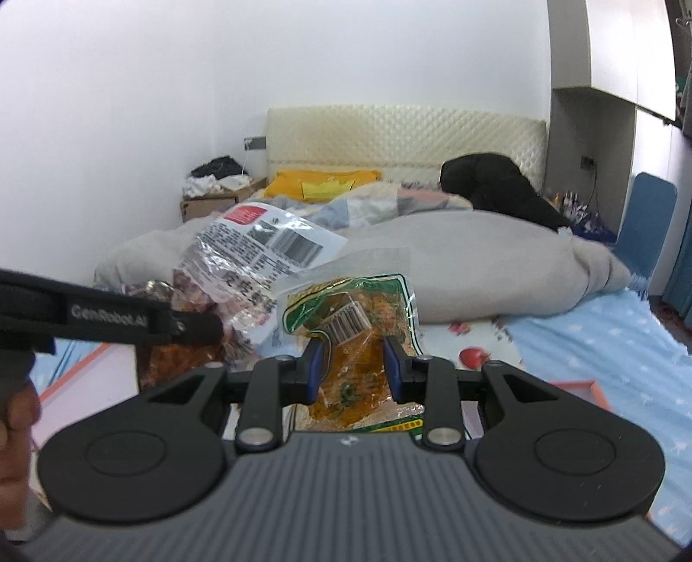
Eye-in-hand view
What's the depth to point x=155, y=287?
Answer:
0.18 m or so.
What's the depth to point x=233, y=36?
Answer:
1.75 m or so.
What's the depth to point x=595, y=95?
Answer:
1.24 m or so.
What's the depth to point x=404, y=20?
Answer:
1.57 m or so.
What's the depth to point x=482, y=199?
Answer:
1.15 m or so.
